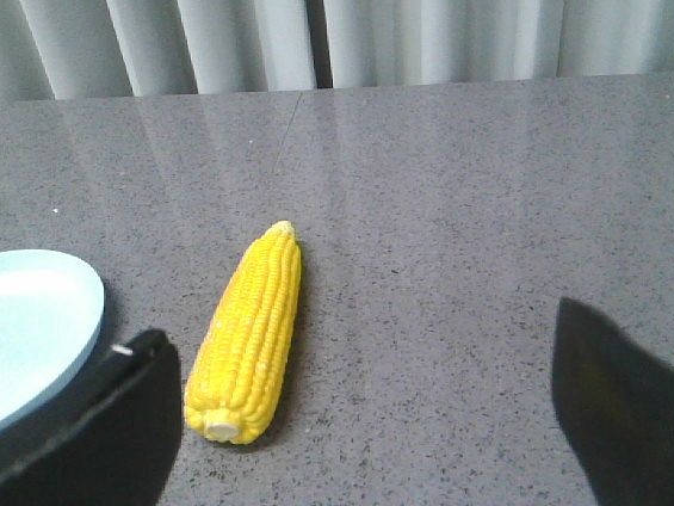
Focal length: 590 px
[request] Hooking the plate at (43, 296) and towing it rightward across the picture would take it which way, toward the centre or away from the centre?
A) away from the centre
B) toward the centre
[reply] B)
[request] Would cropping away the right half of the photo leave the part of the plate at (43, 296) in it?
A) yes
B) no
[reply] A)
